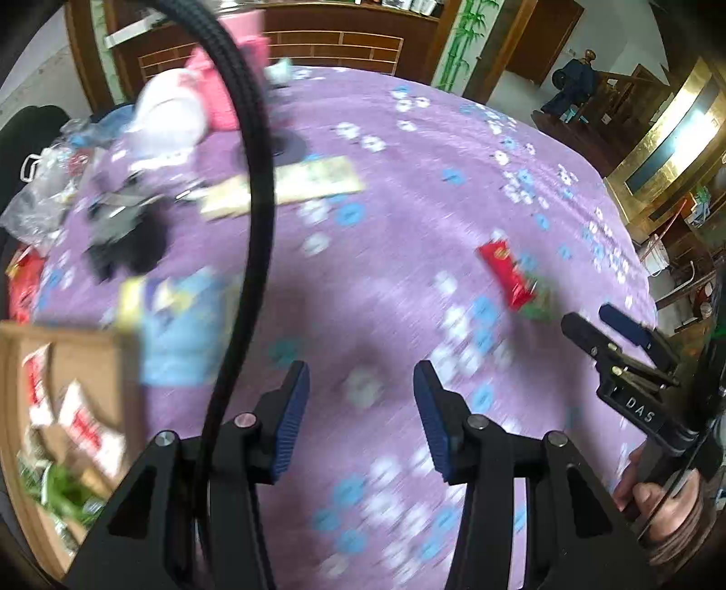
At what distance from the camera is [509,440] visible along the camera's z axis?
6.3 cm

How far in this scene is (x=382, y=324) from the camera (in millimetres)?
193

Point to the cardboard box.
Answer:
(9, 331)

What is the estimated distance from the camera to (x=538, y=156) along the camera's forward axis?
325 millimetres

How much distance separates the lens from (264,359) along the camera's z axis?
172 mm

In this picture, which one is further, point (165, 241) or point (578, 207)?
point (578, 207)

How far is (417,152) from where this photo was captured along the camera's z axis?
273mm

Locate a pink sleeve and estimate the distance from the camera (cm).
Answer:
(218, 91), 19.4 cm

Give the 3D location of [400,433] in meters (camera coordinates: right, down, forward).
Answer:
(0.026, 0.088, 0.167)

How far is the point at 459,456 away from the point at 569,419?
0.220m

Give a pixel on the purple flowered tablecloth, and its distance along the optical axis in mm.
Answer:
(409,204), 240 mm

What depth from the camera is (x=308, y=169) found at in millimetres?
216

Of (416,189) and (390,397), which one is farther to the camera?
(416,189)

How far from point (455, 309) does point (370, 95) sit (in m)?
0.294

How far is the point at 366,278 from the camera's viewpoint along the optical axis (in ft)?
0.672

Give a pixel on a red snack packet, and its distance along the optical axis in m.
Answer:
(506, 272), 0.219 m

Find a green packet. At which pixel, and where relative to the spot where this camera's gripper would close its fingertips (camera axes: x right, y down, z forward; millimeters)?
(538, 307), offset (170, -27, 97)

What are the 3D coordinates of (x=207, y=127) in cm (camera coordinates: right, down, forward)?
(-16.5, -18.5, 22.5)

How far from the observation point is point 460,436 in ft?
0.229

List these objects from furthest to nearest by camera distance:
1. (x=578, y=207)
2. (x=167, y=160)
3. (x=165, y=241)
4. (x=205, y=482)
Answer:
(x=578, y=207) > (x=167, y=160) > (x=165, y=241) > (x=205, y=482)

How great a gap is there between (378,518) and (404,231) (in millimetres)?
219

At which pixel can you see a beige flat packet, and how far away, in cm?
[291, 186], 20.7 cm

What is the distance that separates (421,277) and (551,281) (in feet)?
0.515
